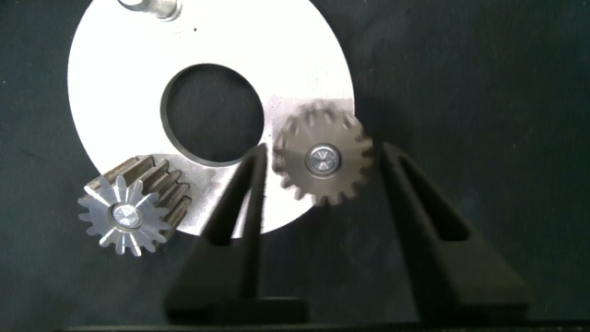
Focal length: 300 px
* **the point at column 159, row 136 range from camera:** 149 millimetres.
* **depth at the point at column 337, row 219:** 171 millimetres.
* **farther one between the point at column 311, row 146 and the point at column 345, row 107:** The point at column 345, row 107.
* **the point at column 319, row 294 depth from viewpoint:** 191 millimetres.
